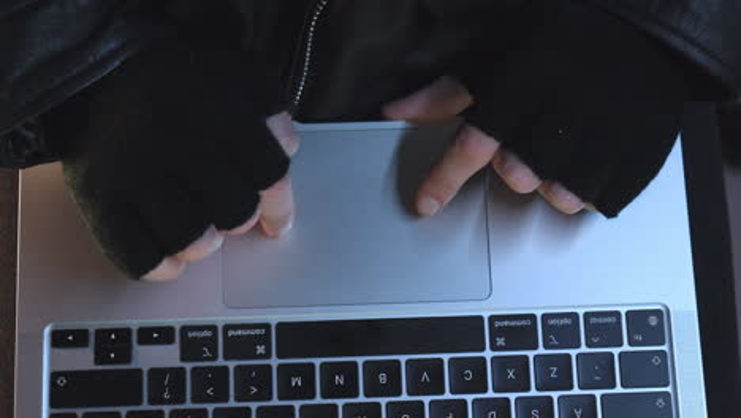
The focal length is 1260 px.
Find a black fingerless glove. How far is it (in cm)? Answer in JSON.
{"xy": [168, 151], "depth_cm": 52.2}
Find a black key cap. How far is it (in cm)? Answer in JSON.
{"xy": [380, 338], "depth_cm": 55.6}
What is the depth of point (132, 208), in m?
0.53
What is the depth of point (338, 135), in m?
0.57
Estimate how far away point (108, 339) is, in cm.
55.7
